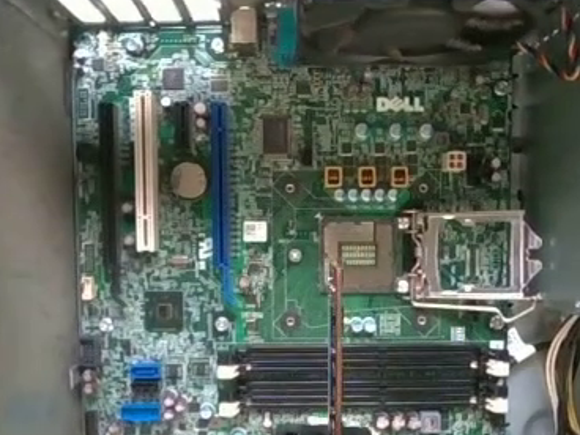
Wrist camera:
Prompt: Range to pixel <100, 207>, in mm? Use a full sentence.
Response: Pixel <100, 207> has a depth from the camera of 352 millimetres.

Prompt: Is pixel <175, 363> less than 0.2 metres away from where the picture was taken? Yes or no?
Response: No.

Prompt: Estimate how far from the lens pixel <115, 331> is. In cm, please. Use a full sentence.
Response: In this image, the depth of pixel <115, 331> is roughly 35.3 centimetres.

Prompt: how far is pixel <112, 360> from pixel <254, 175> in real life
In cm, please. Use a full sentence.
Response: The real-world distance between pixel <254, 175> and pixel <112, 360> is approximately 13.4 centimetres.

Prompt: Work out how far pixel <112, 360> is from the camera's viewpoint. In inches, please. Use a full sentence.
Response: Seen from the camera, pixel <112, 360> lies at a depth of 13.9 inches.

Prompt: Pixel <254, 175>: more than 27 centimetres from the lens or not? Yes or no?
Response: Yes.

